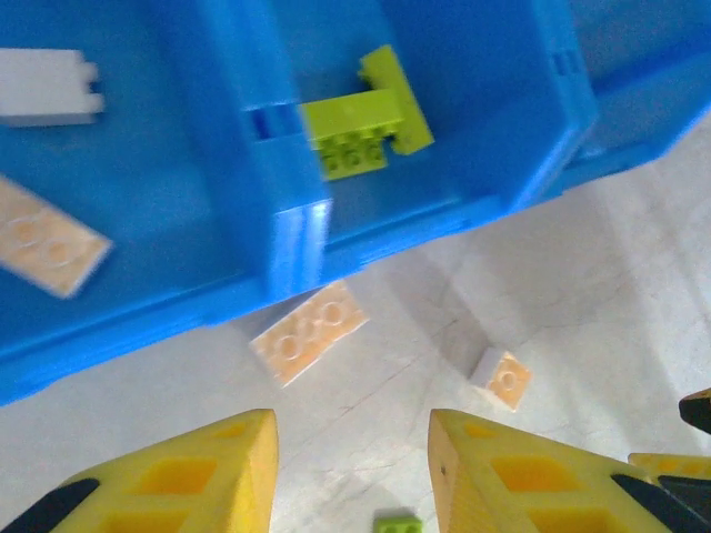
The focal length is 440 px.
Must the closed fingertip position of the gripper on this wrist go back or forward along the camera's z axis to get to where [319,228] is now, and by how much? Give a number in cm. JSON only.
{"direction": "forward", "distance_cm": 7.8}

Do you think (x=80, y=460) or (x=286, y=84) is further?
(x=80, y=460)

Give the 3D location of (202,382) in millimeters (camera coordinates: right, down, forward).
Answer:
(-82, 65, 245)

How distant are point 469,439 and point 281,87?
0.131 metres

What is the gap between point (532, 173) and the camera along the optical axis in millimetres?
237

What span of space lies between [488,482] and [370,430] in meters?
0.232

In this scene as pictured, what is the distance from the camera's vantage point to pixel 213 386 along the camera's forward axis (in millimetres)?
247

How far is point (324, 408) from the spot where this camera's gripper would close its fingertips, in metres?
0.187

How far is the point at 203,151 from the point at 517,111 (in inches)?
6.69

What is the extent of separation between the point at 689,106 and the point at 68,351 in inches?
15.30

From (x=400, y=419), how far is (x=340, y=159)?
0.174 m

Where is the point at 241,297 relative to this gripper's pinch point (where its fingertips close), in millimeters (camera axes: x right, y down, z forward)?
(-50, -22, 108)

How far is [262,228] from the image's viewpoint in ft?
0.556

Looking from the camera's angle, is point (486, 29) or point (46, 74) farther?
point (486, 29)

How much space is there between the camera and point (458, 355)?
31.2 centimetres

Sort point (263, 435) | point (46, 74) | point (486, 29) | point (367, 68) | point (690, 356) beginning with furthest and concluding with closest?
point (690, 356)
point (367, 68)
point (486, 29)
point (46, 74)
point (263, 435)

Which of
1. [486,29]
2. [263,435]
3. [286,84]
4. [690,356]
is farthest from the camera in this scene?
[690,356]

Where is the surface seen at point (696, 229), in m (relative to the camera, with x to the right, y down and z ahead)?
(0.345, -0.039, 0.429)

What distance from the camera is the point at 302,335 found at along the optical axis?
9.72 inches

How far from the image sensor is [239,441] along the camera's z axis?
75mm

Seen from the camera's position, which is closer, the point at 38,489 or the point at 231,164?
the point at 231,164

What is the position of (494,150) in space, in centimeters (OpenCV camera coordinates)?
(8.6, -6.9, 25.5)

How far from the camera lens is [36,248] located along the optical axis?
7.72 inches

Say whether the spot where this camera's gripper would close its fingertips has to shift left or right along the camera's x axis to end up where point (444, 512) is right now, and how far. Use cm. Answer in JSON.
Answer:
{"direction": "right", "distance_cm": 1.7}

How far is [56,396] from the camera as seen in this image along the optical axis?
8.57 inches

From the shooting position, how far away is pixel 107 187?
229 mm

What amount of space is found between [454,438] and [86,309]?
21.2 cm
